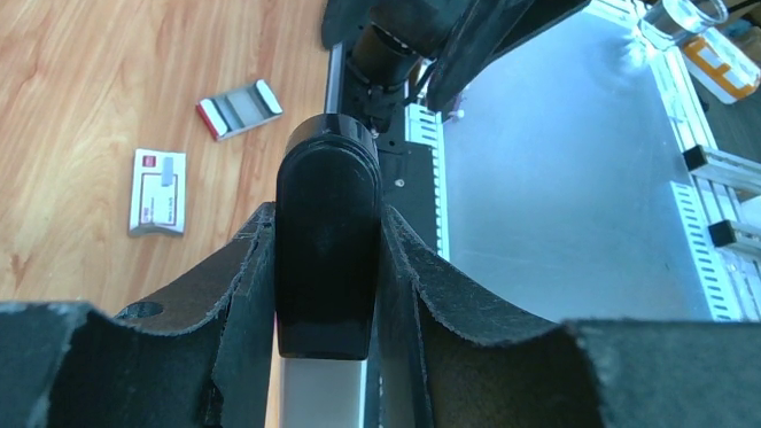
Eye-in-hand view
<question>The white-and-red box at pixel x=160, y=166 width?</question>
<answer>Best guess: 38 millimeters.</answer>
